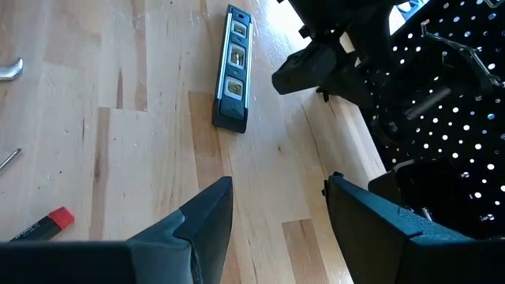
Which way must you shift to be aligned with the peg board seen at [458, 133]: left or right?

right

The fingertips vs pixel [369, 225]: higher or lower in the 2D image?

higher

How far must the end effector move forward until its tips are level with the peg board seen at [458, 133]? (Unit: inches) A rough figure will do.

8

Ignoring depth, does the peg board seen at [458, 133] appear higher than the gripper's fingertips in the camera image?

yes

